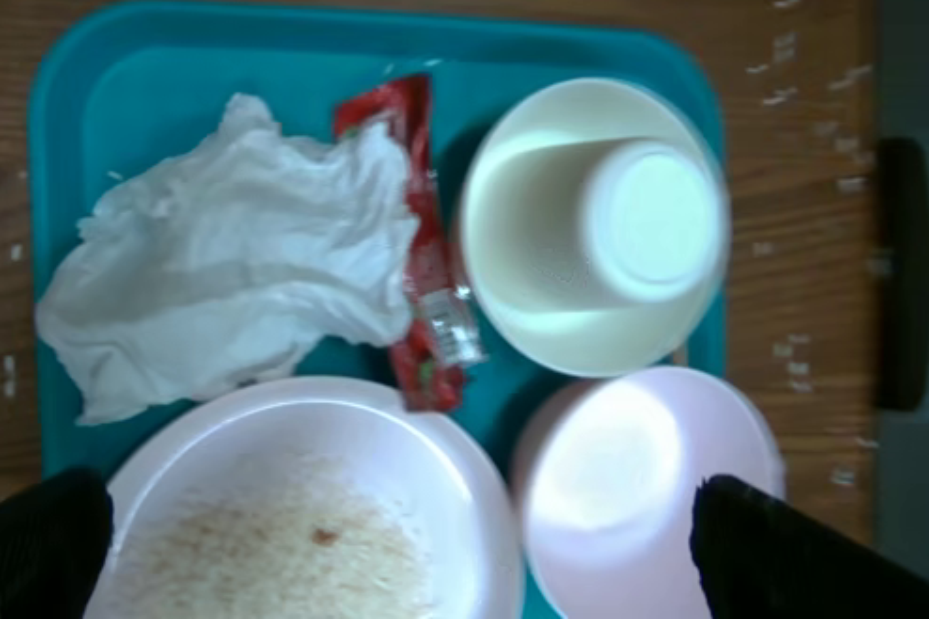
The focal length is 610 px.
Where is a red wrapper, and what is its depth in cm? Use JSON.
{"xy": [437, 349], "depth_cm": 24.3}
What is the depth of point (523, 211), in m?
0.229
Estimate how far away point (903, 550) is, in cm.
33.6
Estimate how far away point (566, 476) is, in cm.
29.2
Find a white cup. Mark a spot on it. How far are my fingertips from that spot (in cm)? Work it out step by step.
Where the fingertips would meet: at (398, 498), depth ≈ 9.5 cm
White cup: at (610, 226), depth ≈ 20.0 cm
Forward = object depth - fingertip depth = 20.0 - 9.5 = 10.5 cm
Right of the fingertips ≈ 6.8 cm
Down from the fingertips ≈ -5.2 cm
Total distance = √(forward² + right² + down²) = √(10.5² + 6.8² + (-5.2)²) = 13.5 cm
